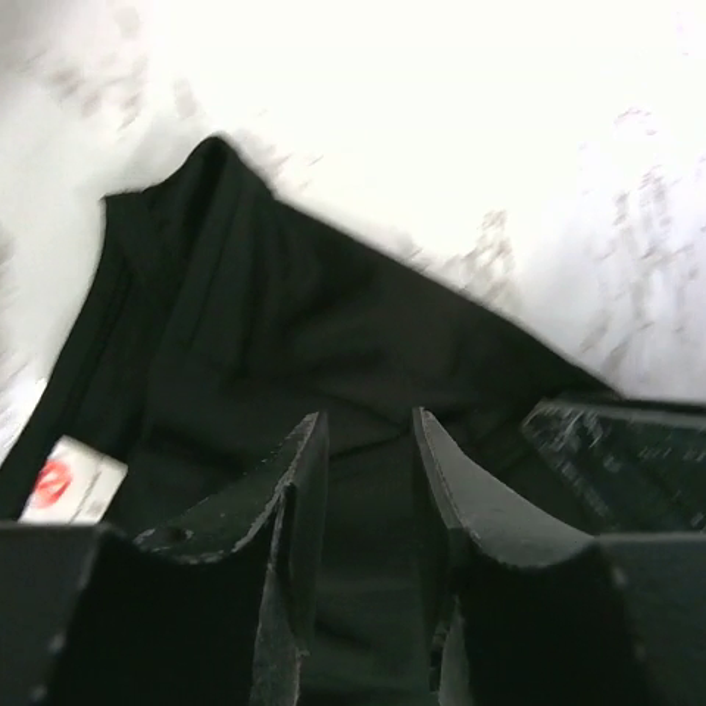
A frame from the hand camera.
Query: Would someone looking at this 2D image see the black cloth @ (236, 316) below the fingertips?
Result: no
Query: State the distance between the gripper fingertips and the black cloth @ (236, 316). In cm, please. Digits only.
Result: 9.0
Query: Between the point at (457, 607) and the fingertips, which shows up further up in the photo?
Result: the fingertips
